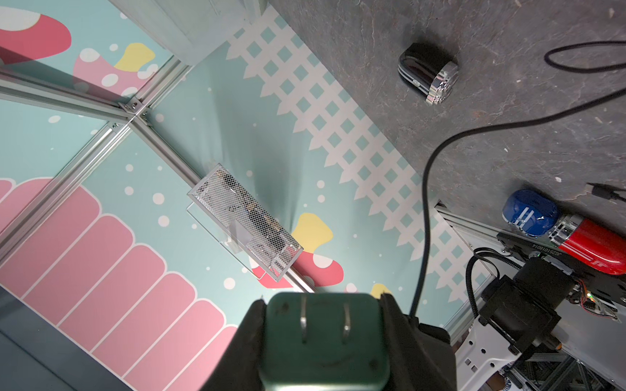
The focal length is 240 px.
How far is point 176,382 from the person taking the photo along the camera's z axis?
0.729 m

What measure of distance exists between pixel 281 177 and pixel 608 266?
0.594 metres

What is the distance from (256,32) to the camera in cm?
62.1

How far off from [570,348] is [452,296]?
12.48 inches

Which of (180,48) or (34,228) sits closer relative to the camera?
(180,48)

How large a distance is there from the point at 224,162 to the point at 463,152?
55.2 cm

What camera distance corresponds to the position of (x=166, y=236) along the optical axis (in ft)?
2.193

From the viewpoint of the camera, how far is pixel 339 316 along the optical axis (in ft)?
0.275

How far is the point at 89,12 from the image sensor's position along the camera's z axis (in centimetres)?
37.7

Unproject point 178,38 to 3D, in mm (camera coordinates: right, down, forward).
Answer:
(-141, -154, 250)

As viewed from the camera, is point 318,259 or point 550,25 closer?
point 550,25

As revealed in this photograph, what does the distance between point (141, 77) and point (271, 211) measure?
42.5cm

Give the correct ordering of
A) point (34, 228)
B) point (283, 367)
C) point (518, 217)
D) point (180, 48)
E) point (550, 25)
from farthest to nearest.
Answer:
1. point (34, 228)
2. point (518, 217)
3. point (180, 48)
4. point (550, 25)
5. point (283, 367)

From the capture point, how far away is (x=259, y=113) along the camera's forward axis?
0.647 meters

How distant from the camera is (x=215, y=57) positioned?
622 millimetres

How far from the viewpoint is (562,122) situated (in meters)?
0.217

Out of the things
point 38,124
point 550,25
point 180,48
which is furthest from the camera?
point 38,124

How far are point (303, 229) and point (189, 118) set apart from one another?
40.9 cm

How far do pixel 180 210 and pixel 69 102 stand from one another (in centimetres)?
30.5

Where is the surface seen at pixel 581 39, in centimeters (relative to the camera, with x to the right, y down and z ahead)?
(19.1, -10.3, 16.2)

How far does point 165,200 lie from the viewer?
65.5cm

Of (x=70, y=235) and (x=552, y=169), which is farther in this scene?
(x=70, y=235)

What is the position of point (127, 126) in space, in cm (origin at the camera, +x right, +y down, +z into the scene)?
(-45.3, -15.9, 60.0)
